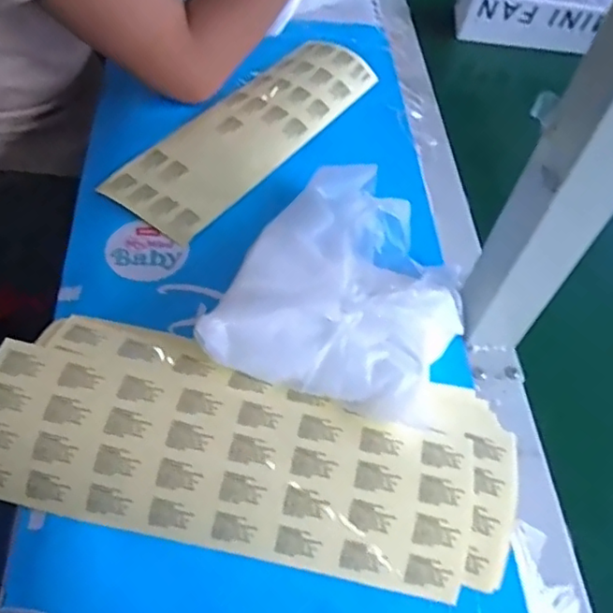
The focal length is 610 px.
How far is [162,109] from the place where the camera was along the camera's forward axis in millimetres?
569

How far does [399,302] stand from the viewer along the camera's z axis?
0.401 metres

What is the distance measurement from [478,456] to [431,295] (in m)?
0.108

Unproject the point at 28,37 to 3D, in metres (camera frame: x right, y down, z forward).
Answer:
(-0.249, -0.240, 0.548)

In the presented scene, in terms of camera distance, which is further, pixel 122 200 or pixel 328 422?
pixel 122 200

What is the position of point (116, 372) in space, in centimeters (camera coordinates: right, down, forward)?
(-11.8, 4.2, 37.3)

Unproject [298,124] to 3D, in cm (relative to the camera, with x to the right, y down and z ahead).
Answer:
(-0.8, -16.8, 57.4)

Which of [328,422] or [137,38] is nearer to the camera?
[328,422]

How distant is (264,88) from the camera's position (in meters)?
0.595

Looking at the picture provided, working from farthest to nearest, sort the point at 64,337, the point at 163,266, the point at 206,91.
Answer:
1. the point at 206,91
2. the point at 163,266
3. the point at 64,337

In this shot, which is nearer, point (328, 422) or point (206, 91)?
point (328, 422)

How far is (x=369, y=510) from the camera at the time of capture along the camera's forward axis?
1.122ft

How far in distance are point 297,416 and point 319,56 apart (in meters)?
0.415

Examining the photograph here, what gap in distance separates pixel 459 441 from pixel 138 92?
420 millimetres

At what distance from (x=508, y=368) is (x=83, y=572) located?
31.7cm

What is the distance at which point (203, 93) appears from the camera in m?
0.578

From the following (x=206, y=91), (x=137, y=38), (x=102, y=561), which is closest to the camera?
(x=102, y=561)

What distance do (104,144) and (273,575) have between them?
0.401m

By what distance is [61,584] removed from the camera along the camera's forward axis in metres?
0.329

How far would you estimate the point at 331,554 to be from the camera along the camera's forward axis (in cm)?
33.8

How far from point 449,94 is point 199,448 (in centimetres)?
61.6

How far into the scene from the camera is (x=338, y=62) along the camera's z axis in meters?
0.633

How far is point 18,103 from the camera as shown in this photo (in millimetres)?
596
